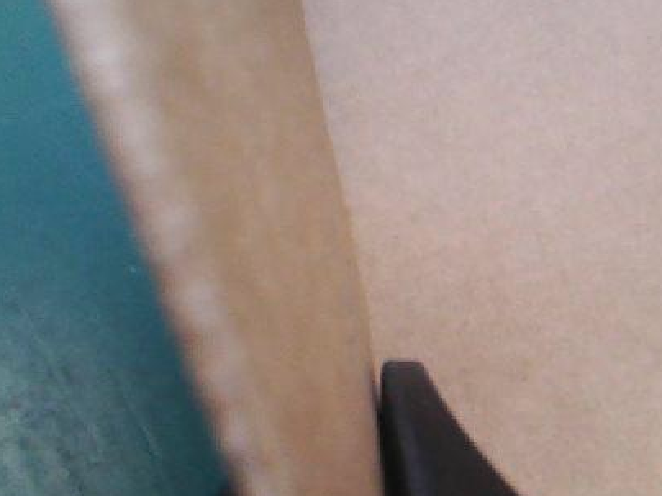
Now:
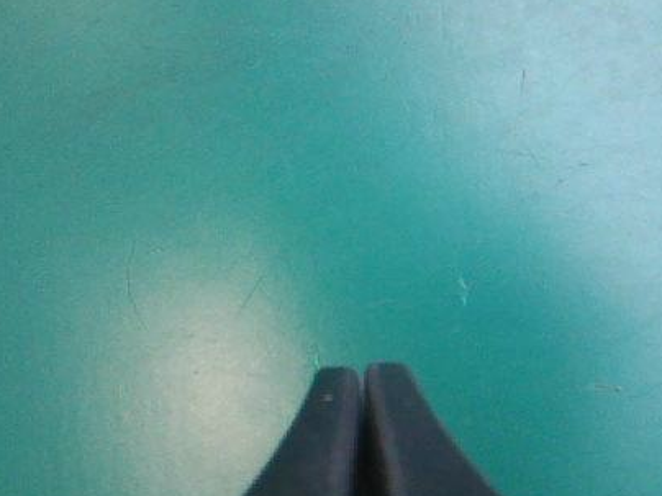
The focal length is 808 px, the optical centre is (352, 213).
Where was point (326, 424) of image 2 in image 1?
on the gripper
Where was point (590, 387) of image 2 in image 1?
out of view
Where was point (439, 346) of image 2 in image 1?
out of view
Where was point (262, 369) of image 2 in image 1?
out of view
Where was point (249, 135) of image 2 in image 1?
out of view
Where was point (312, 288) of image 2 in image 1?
out of view
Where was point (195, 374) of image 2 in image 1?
out of view
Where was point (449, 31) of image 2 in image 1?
out of view
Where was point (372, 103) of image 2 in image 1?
out of view
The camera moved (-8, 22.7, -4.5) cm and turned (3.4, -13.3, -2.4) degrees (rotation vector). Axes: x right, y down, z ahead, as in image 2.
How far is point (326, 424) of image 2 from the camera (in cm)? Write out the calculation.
In image 1: it moves with the camera, so can't triangulate
Depth by eye ≈ 9.7 cm
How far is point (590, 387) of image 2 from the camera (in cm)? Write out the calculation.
In image 1: out of view, so can't triangulate
Depth by eye ≈ 25.0 cm
